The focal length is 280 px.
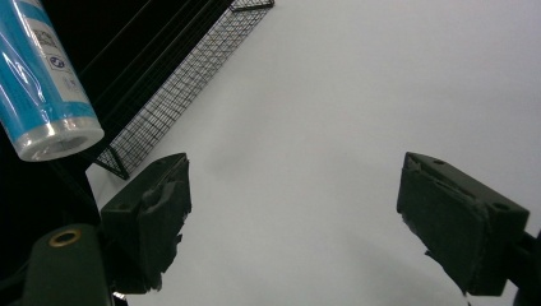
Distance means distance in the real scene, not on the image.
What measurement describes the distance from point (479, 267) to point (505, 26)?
22.4 cm

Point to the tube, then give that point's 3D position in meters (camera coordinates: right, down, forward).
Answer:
[45, 101], at (-0.164, -0.038, 0.201)

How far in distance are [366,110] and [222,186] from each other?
6.12 inches

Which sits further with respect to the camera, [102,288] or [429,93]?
[429,93]

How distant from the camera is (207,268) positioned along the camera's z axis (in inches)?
9.32

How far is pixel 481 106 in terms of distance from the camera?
183 mm

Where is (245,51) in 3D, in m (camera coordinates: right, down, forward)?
(-0.037, -0.152, 0.418)

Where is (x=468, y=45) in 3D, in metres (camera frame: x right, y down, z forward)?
(0.154, -0.083, 0.213)

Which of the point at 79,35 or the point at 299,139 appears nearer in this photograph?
the point at 299,139

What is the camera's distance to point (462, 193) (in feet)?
0.233

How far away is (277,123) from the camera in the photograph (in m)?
0.290

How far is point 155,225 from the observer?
2.71 inches

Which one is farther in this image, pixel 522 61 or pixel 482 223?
pixel 522 61

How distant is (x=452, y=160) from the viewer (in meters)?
0.175

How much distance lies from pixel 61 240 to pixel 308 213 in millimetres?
171

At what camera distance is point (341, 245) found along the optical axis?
185 millimetres

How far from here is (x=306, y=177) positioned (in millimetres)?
231

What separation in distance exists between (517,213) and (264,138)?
23.6cm
